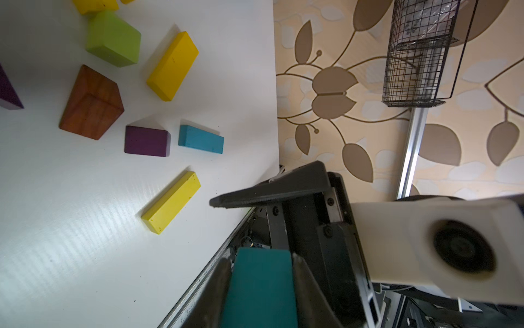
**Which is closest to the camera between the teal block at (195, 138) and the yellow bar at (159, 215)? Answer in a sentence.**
Of the teal block at (195, 138) and the yellow bar at (159, 215), the one in front from the camera's view is the yellow bar.

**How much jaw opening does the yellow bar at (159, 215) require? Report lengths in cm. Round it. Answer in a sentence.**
Side to side, the width of the yellow bar at (159, 215) is about 3 centimetres.

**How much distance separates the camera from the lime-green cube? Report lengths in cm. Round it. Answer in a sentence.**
In this image, the depth of the lime-green cube is roughly 16 centimetres.

